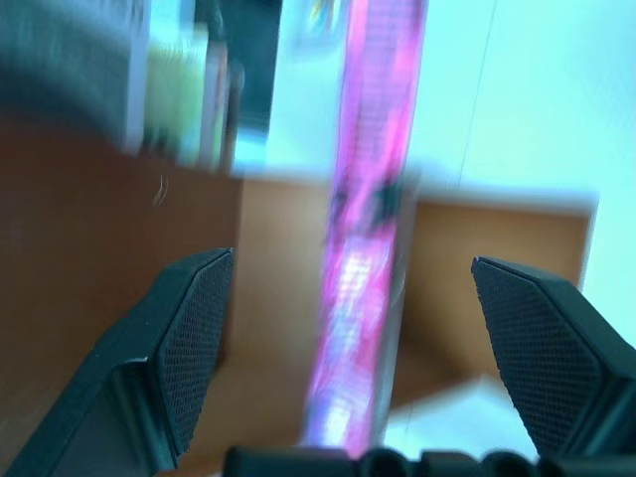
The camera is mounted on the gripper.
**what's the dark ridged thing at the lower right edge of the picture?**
one of the gripper's fingers

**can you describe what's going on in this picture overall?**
two dark gripper fingers reach in from the bottom corners, with a long shiny pink strip running down the middle between them. behind it are blurry brown panels and a pale whitish-blue surface, and some book-like things stand at the upper left. most of the scene is out of focus.

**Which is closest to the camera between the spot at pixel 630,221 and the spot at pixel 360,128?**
spot at pixel 360,128

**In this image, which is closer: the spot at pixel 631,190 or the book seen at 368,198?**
book seen at 368,198

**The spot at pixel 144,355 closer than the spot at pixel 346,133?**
yes

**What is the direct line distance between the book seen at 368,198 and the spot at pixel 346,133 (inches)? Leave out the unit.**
0.7

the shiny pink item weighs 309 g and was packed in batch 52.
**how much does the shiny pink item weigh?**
309 g

